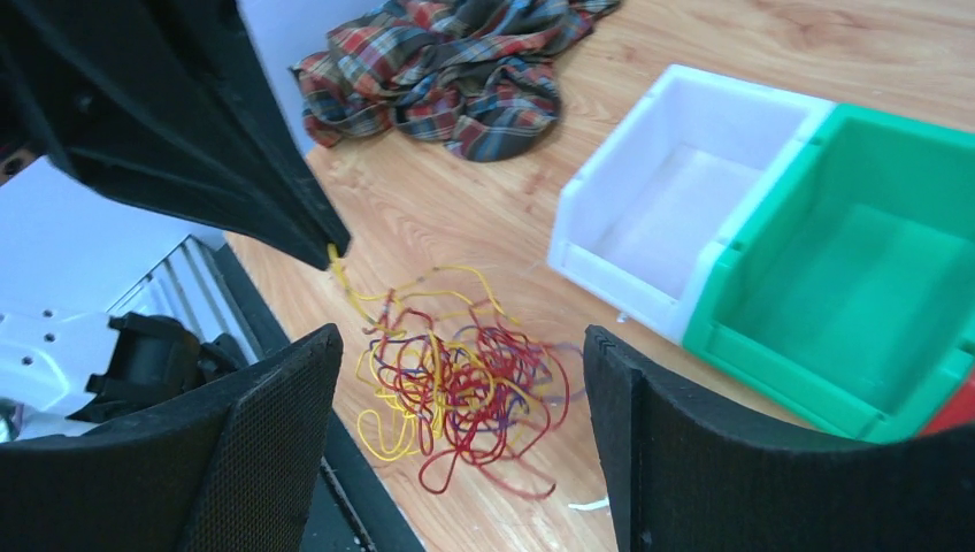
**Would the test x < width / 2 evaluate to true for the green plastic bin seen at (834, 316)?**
No.

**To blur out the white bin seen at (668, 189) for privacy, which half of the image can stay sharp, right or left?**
Left.

